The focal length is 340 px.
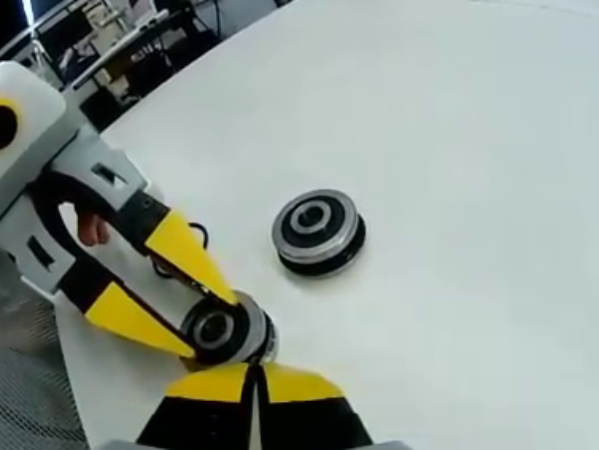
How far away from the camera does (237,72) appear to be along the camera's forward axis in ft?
1.364

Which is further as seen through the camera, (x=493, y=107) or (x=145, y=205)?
(x=493, y=107)

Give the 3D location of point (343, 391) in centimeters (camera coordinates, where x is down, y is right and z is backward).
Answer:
(6.3, 1.9, -11.6)

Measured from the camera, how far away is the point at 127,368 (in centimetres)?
15.5

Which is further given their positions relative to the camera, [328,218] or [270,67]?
[270,67]

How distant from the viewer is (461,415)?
0.094m

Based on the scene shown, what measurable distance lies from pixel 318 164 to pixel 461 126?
0.097 metres

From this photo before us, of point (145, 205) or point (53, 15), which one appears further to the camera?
point (53, 15)

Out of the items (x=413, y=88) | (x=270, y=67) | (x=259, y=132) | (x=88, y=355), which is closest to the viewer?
(x=88, y=355)

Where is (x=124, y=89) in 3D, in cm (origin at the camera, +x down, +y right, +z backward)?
(-146.6, -185.0, -307.5)

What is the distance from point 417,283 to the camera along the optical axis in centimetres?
13.6

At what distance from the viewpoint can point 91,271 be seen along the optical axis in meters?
0.124

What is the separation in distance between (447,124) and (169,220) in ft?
0.567

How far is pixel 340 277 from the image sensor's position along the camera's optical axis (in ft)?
0.499

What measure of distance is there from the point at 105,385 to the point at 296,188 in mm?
163

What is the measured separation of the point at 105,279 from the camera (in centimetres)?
12.3

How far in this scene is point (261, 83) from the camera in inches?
13.86

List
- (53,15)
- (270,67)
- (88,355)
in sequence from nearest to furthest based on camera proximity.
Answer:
(88,355), (270,67), (53,15)

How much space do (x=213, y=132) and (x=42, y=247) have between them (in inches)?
8.44

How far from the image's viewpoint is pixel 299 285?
15.7 centimetres

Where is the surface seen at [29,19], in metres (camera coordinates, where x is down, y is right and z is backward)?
(-2.922, -3.698, -2.935)

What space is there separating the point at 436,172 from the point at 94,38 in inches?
162.41

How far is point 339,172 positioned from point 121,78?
12.081 feet
